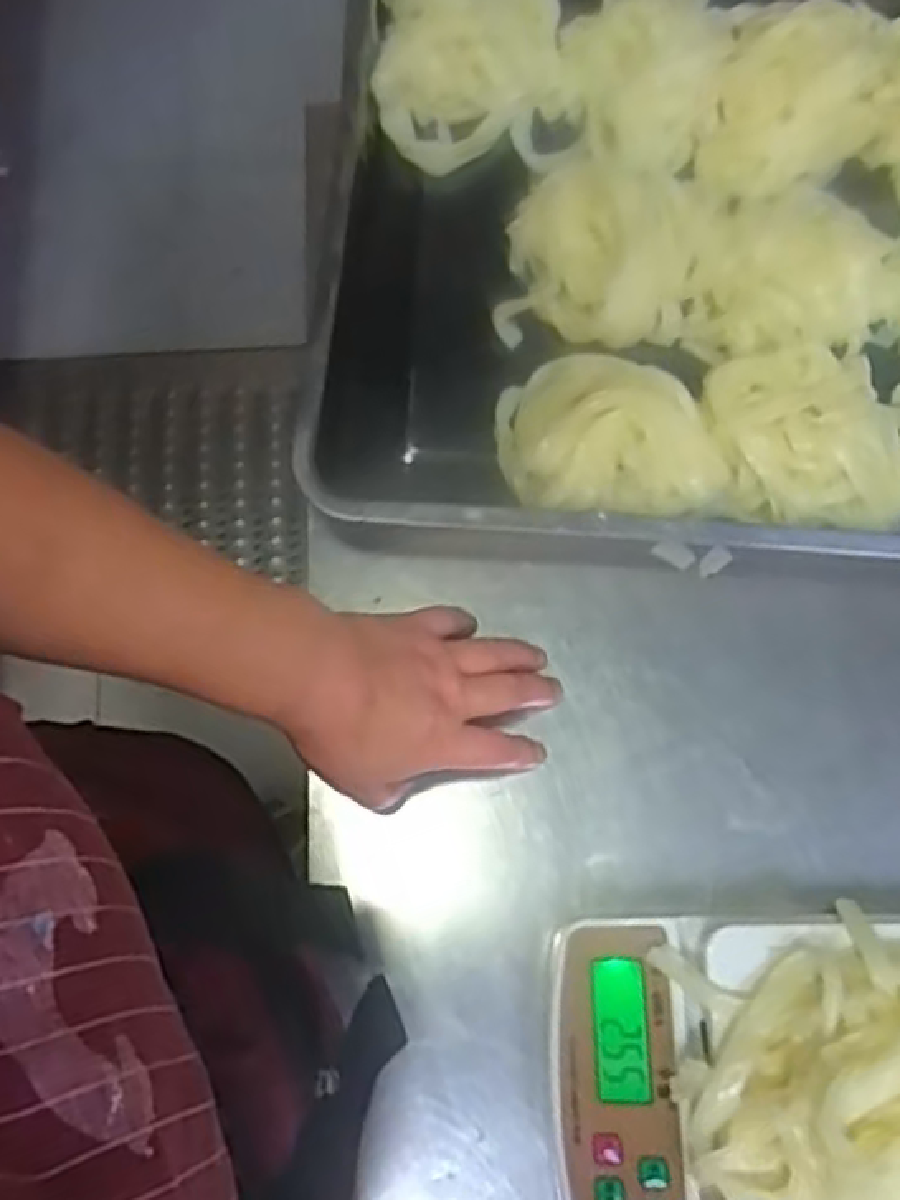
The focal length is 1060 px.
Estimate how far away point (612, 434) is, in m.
0.557
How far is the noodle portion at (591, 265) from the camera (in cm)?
61.2
